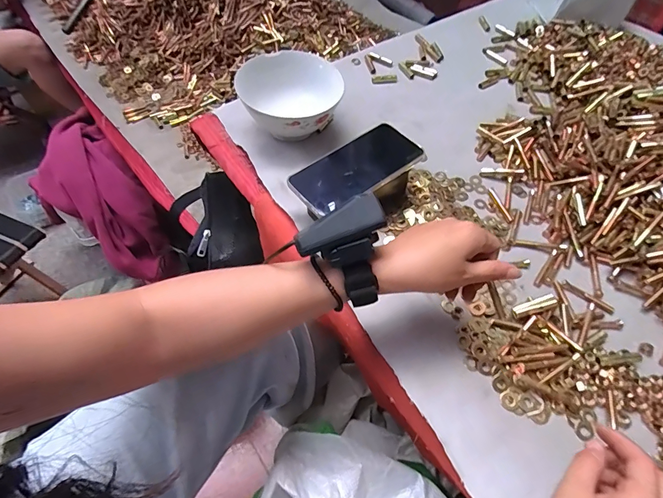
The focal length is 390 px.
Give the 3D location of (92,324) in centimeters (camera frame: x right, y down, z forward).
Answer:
(-15.3, 4.9, 24.8)

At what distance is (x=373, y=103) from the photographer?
0.628 m

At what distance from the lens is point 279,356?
39.2cm

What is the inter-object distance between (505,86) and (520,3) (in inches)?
12.52

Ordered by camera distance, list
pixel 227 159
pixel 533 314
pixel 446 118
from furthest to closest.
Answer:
pixel 446 118
pixel 227 159
pixel 533 314

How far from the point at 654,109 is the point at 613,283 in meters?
0.276

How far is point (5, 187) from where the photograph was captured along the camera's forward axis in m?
1.296

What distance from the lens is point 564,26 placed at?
0.711 meters

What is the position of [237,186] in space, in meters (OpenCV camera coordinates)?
(-0.130, -0.086, 0.535)

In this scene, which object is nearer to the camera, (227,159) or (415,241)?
(415,241)

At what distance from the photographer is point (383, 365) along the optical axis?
41.1cm

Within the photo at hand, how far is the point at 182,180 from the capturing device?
799 millimetres

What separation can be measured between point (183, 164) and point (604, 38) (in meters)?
0.827

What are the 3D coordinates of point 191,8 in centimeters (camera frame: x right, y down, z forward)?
(-36.4, -62.6, 100.7)

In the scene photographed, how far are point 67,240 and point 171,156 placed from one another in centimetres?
65.4

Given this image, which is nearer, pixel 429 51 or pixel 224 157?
pixel 224 157

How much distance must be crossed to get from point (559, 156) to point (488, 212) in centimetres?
13.1

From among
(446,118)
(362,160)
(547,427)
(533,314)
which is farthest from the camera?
(446,118)

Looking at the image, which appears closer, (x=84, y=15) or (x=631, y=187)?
(x=631, y=187)

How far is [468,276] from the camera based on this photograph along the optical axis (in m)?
0.322

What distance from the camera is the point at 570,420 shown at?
362mm

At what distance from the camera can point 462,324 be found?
408 mm

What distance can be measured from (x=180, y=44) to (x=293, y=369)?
0.947m
